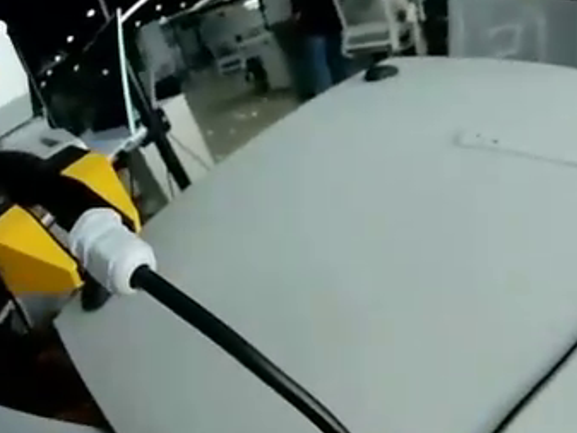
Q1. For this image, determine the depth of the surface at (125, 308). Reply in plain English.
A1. The camera's distance to the surface at (125, 308) comes out to 18.1 inches.

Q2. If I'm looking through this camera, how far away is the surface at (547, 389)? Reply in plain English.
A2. From where the picture was taken, the surface at (547, 389) is about 7.4 inches away.

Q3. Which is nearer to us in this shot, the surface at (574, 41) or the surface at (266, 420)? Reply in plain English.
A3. When the surface at (574, 41) and the surface at (266, 420) are compared by distance to the camera, the closer is the surface at (266, 420).

